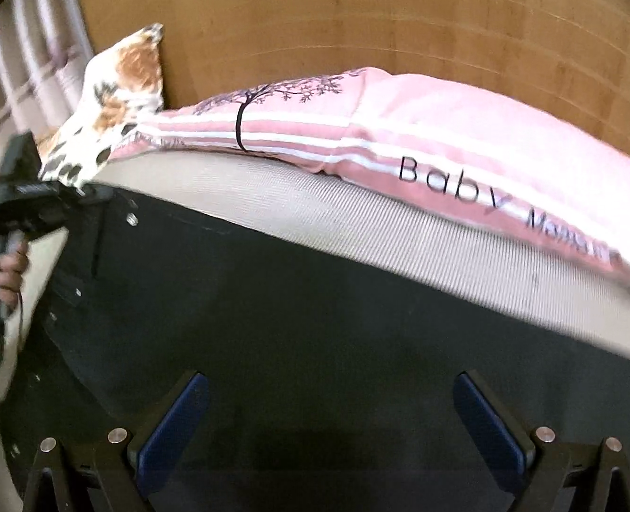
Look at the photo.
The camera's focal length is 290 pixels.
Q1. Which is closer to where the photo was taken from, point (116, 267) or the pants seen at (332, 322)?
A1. The pants seen at (332, 322)

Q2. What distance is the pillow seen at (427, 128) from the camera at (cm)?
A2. Around 21 cm

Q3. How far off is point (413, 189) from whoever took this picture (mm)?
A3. Around 237 mm

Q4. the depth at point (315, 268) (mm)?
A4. Around 227 mm

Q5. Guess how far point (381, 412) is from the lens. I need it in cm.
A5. Around 15 cm

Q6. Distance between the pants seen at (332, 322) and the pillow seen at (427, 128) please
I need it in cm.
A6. Around 17 cm

